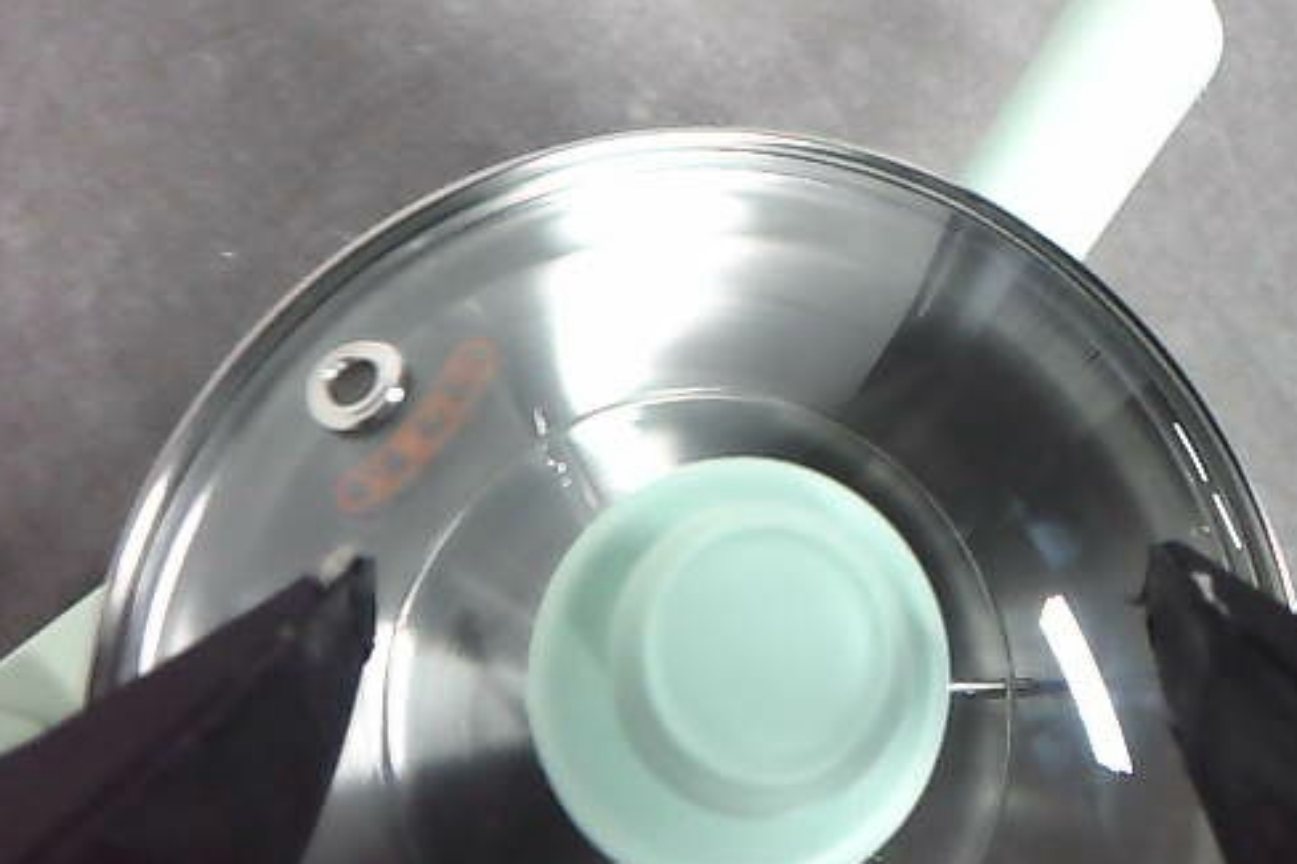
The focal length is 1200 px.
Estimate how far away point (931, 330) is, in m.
0.18
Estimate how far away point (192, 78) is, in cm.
33.8
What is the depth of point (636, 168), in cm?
17.8
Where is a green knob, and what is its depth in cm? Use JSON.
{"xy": [742, 679], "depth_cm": 12.0}
